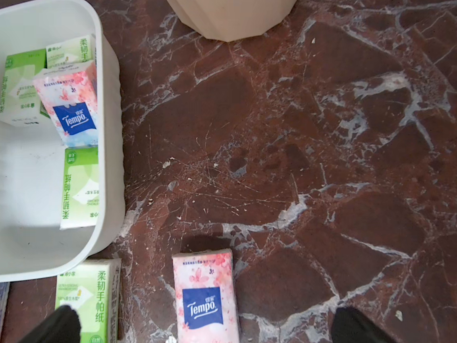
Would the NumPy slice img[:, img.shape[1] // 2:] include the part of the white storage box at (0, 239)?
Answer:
No.
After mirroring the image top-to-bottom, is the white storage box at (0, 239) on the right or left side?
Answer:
Left.
